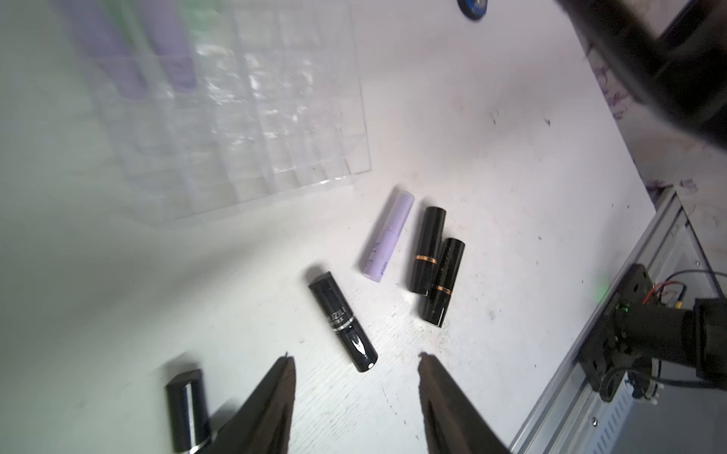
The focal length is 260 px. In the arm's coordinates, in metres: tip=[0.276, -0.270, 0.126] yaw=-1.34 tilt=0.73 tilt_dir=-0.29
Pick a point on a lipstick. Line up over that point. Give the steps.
Lipstick: at (347, 328)
Where the gripper would land: (299, 313)
Gap right in the picture: about 0.033 m
Gap up in the picture: about -0.010 m
Picture right, in the arm's axes = (cos(yaw), sin(yaw)) = (cos(-1.34), sin(-1.34)) = (0.229, -0.973)
Picture up, in the arm's axes = (-sin(yaw), cos(yaw)) = (0.973, 0.229)
Move = gap right * picture right + gap up * picture up = 0.033 * (0.229, -0.973) + (-0.010) * (0.973, 0.229) = (-0.002, -0.034) m
New position = tip + move = (0.276, -0.270) + (-0.002, -0.034) = (0.274, -0.304) m
Length of the move = sqrt((-0.002)^2 + (-0.034)^2) = 0.034 m
Lined up before the move (within 0.02 m)? 0.034 >= 0.02, so no
